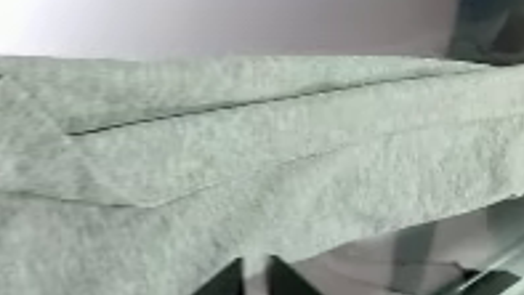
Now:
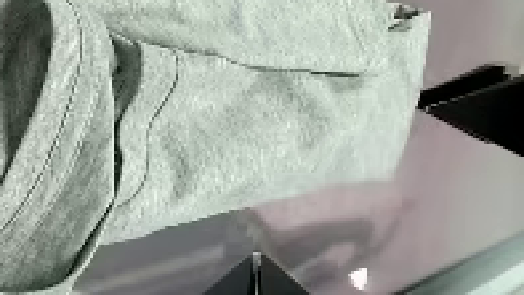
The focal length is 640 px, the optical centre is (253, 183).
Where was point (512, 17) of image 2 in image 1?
out of view
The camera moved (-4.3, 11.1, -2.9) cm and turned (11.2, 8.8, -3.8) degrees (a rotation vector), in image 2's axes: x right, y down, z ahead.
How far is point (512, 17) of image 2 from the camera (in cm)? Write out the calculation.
In image 1: out of view, so can't triangulate
Depth by eye: about 60.8 cm
